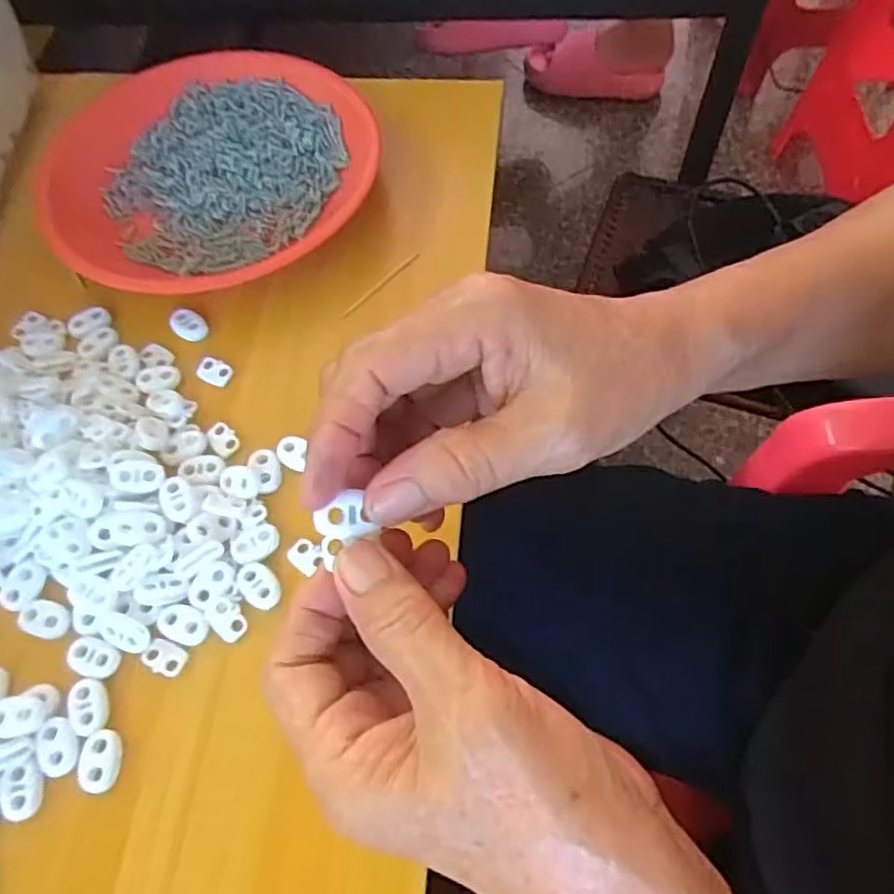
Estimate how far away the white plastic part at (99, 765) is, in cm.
28.1
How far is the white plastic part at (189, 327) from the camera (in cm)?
38.5
